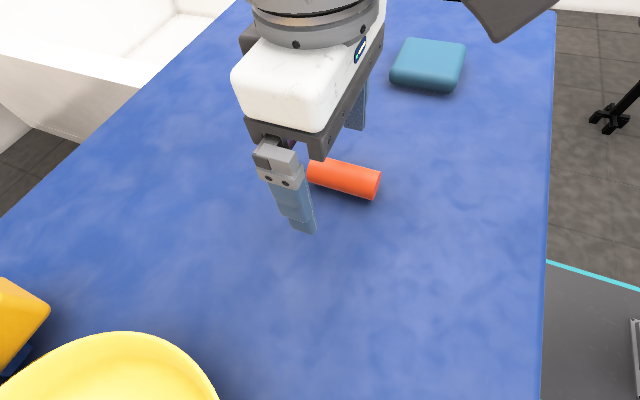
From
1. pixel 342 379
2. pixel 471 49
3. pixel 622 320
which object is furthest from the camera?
pixel 622 320

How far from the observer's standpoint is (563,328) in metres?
0.72

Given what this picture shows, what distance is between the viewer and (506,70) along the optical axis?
0.38 metres

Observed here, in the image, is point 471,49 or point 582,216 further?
point 582,216

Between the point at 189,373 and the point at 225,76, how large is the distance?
1.268 ft

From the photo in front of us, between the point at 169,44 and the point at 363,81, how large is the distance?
1986 millimetres

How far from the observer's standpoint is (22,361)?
0.796 ft

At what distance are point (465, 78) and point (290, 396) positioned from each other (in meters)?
0.41

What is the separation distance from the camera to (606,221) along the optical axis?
3.702ft

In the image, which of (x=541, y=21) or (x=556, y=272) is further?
(x=556, y=272)

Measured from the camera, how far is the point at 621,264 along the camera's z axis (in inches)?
40.94

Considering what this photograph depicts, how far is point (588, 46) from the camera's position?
1688mm

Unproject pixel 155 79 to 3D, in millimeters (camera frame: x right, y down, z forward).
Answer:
(-253, -185, 444)

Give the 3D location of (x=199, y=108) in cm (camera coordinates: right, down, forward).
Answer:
(-16.6, -12.6, 39.7)

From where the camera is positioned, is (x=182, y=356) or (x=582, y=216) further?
(x=582, y=216)

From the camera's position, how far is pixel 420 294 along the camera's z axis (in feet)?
0.79

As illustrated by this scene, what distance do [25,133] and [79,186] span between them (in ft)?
6.89

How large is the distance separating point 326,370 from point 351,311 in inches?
1.86

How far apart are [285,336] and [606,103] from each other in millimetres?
1992

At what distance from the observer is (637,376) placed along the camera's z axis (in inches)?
25.59

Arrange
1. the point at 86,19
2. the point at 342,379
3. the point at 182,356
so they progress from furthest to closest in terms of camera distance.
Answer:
1. the point at 86,19
2. the point at 342,379
3. the point at 182,356

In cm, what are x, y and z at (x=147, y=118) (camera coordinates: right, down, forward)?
(-23.7, -11.2, 39.6)

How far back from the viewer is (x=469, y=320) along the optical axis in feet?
0.75
